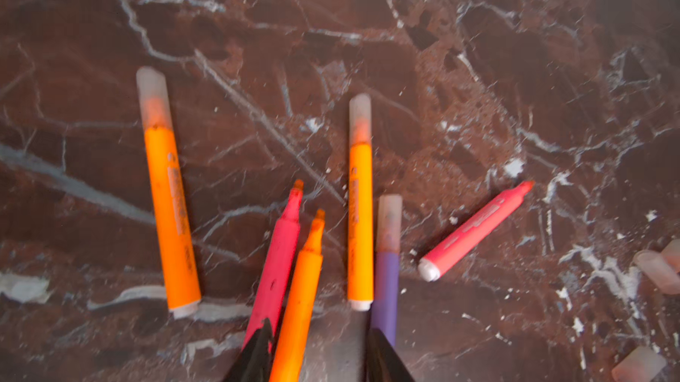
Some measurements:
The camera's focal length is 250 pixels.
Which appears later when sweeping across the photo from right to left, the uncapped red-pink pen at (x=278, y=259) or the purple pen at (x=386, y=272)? the uncapped red-pink pen
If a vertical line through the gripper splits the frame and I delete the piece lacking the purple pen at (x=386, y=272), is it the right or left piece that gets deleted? left
